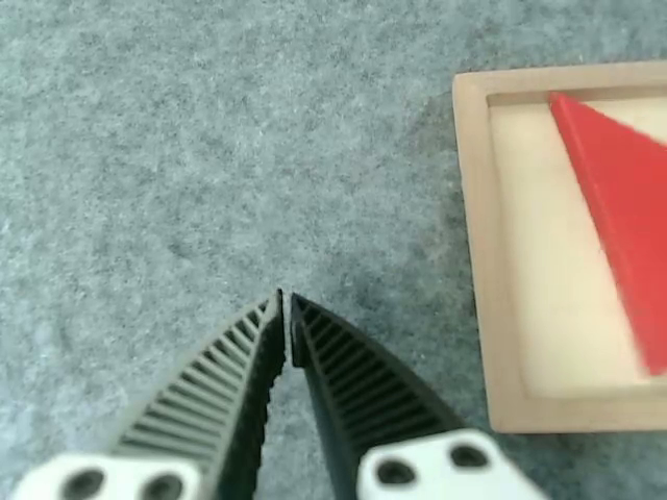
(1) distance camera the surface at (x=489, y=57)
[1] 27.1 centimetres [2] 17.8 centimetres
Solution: 2
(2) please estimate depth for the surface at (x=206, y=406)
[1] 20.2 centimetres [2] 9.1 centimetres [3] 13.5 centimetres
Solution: 2
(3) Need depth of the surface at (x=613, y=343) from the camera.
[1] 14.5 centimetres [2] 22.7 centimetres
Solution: 1
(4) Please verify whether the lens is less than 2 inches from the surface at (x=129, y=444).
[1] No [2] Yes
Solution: 1
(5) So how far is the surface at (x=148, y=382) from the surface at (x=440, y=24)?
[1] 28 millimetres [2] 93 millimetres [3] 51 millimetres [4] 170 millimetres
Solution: 4
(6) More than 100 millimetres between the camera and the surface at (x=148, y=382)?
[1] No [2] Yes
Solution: 2
